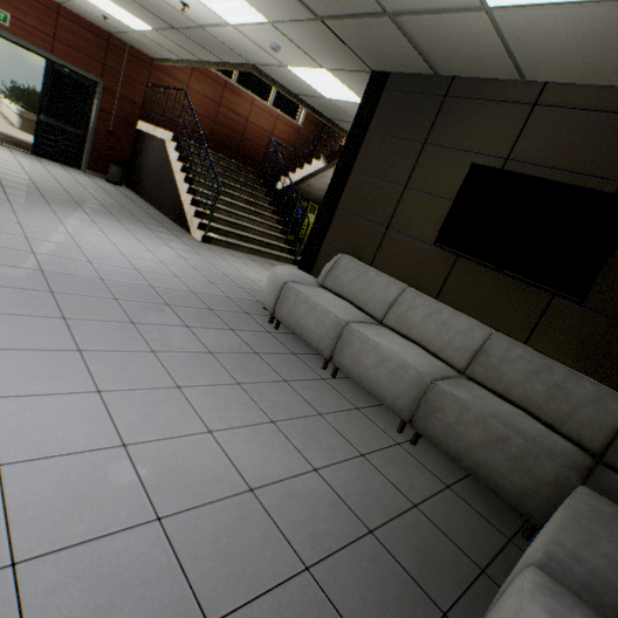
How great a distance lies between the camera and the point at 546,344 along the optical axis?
3.21m

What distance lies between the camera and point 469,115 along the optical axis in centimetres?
398

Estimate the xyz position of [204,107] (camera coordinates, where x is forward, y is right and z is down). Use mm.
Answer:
(11570, -3018, -5844)

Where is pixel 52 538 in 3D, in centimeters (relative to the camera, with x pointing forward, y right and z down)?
(141, -97, 88)

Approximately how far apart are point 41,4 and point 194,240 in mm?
6281

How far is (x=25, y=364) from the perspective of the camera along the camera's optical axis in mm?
2310

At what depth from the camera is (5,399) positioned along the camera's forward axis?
6.54ft

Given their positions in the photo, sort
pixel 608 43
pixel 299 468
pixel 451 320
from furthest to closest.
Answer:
1. pixel 451 320
2. pixel 608 43
3. pixel 299 468

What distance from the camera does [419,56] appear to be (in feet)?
13.3

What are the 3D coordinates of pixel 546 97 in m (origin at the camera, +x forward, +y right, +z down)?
(3.46, 2.18, -1.92)

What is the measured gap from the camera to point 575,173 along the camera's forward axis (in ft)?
10.6

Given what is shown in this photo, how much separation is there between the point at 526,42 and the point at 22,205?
20.2 feet

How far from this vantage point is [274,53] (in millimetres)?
5654

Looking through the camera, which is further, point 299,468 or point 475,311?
point 475,311

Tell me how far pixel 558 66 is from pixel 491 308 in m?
2.08

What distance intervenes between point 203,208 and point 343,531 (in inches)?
304

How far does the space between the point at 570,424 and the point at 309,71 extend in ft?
19.5

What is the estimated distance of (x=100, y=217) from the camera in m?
6.49

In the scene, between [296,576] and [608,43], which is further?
[608,43]

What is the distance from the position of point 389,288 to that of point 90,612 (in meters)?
3.64

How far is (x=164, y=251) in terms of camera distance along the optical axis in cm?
603

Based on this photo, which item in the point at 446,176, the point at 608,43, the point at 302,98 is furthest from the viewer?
the point at 302,98

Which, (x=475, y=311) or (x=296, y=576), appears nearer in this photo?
(x=296, y=576)
